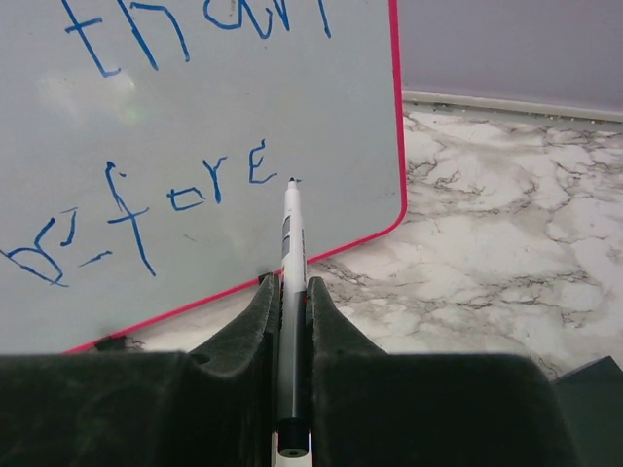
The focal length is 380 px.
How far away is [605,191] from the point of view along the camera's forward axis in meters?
0.391

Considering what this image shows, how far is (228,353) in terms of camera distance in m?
0.080

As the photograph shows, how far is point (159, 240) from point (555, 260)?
351 millimetres

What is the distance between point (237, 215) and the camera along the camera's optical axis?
11.52 inches

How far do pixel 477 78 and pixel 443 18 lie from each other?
9.0 centimetres

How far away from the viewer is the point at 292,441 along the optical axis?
0.086m

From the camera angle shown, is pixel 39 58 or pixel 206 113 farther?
pixel 206 113

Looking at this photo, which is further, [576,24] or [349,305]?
[576,24]

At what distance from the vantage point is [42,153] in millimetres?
225

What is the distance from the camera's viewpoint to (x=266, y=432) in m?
0.086

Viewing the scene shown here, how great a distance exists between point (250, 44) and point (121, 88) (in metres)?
0.079

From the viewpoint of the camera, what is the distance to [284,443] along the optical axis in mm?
86

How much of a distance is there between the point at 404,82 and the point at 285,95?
0.922ft

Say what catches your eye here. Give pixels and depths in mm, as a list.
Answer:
- marker (290, 244): 160 mm

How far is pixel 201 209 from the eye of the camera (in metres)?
0.280

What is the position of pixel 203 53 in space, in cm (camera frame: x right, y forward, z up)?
(-6.5, 22.1, 10.7)

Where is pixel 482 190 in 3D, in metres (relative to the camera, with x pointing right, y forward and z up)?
(0.176, 0.398, 0.048)

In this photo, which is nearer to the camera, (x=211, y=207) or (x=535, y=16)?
(x=211, y=207)
